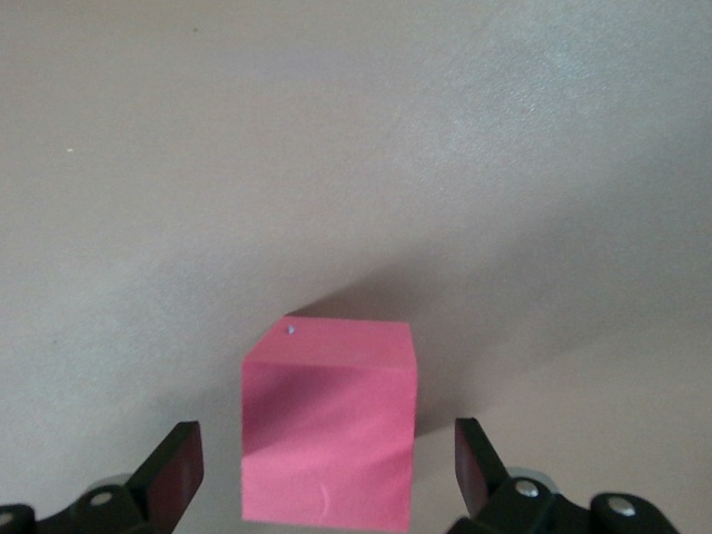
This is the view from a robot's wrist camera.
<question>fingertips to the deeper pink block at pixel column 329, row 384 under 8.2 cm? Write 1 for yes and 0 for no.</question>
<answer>1</answer>
